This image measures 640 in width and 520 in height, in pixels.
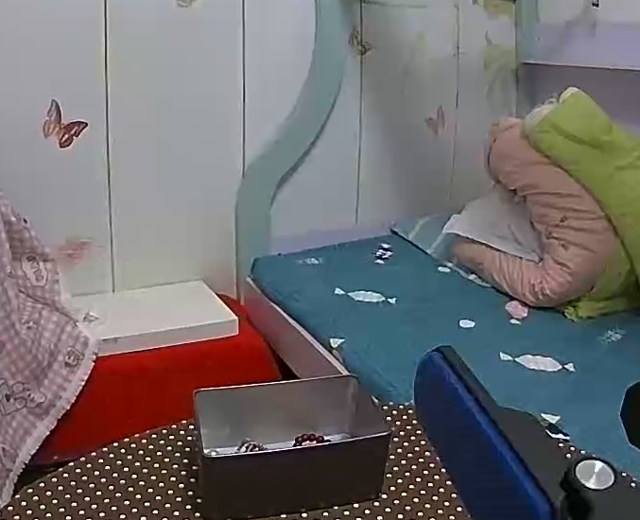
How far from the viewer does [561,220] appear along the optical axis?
140.9 centimetres

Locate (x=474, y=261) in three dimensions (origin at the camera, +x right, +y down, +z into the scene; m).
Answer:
(0.450, 0.012, 1.652)

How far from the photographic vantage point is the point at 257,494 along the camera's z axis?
16.20 inches

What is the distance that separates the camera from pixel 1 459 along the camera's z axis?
39.93 inches

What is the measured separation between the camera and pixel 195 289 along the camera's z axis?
1.656 meters

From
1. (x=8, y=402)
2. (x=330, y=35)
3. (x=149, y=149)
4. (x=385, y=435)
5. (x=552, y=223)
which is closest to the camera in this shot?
(x=385, y=435)

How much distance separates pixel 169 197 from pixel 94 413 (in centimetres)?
65.5

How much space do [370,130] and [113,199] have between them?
84.4cm

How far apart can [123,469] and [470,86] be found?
1880 millimetres

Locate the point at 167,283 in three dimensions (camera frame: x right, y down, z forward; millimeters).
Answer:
(-452, 72, 1699)

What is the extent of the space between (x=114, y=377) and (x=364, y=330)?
605 millimetres

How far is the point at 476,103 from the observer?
203.5cm

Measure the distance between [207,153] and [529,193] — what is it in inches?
36.32

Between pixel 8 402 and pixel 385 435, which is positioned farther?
pixel 8 402

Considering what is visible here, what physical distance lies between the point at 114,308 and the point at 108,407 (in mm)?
295

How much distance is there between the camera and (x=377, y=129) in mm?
1869

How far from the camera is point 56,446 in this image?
1299 mm

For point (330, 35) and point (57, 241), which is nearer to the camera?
point (57, 241)

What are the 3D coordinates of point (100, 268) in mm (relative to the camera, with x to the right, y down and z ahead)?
(-626, 33, 1587)

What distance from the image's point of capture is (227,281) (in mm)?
1788

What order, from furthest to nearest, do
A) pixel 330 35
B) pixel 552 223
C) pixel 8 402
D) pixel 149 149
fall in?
pixel 330 35
pixel 149 149
pixel 552 223
pixel 8 402

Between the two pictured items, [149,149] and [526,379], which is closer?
[526,379]

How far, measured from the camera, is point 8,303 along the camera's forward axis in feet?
3.738
